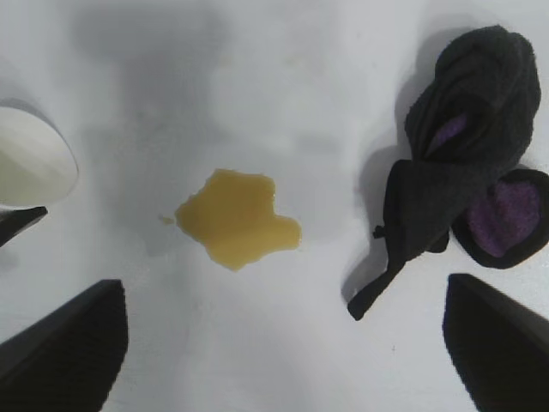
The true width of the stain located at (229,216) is 59 millimetres.
